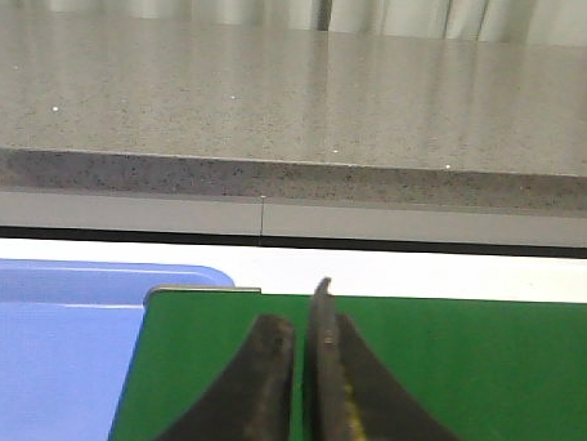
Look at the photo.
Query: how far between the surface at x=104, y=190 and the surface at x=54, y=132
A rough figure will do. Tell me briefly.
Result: It's about 8 centimetres.
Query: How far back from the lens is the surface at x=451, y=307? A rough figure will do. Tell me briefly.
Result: That's 44 centimetres.
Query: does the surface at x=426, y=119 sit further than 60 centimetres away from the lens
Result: Yes.
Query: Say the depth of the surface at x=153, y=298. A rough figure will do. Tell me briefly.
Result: Depth: 43 centimetres.
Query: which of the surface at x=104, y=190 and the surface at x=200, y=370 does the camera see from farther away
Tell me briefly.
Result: The surface at x=104, y=190 is more distant.
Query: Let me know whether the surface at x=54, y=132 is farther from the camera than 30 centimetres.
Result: Yes.
